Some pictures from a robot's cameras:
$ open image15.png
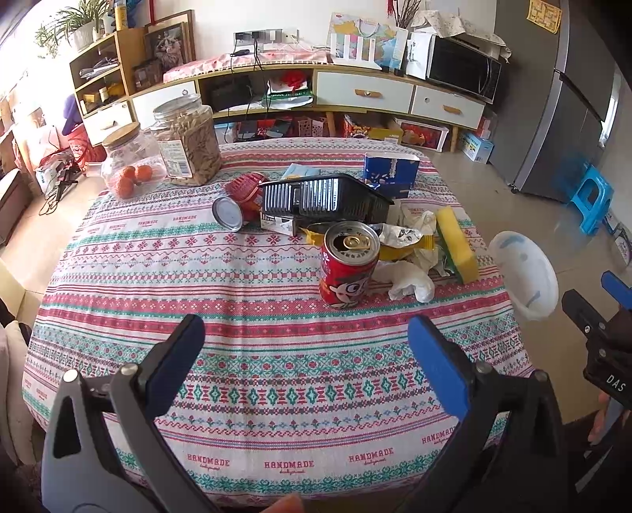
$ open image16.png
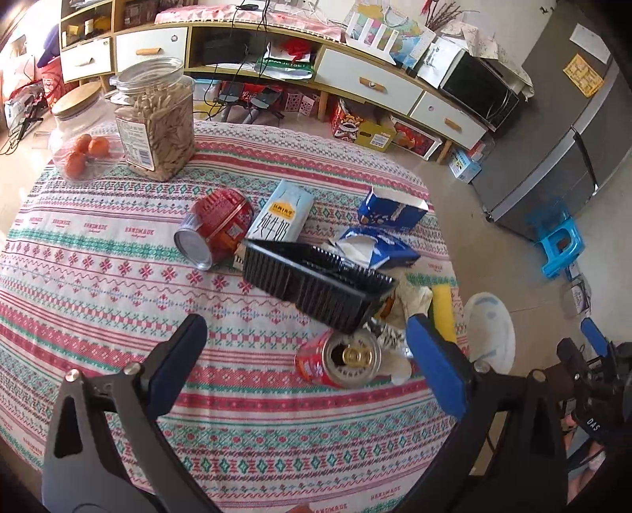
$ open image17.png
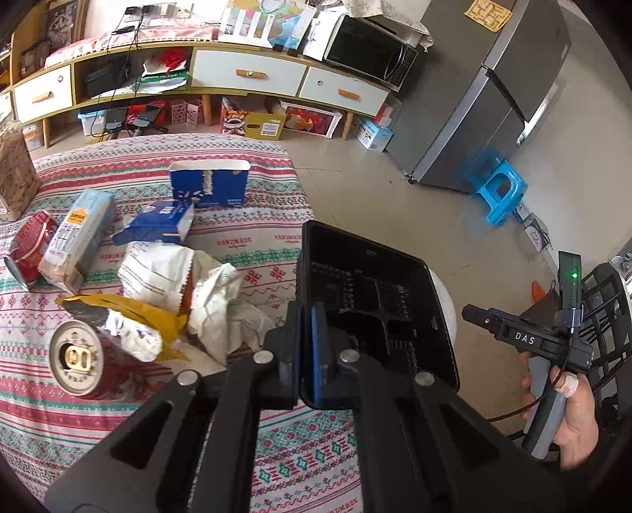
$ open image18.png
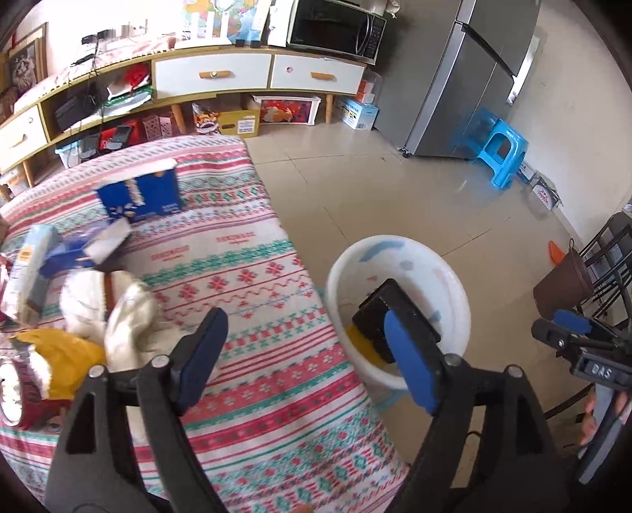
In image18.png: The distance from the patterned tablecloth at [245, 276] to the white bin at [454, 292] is 10.1 inches.
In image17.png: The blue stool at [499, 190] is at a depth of 59.9 inches.
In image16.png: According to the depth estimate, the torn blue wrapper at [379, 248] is 9.5 inches from the camera.
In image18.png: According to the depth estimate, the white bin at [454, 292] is 10.6 inches from the camera.
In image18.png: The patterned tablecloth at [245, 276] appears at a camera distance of 8.6 inches.
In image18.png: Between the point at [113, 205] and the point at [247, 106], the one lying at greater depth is the point at [247, 106].
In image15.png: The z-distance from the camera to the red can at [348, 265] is 7.5 inches.
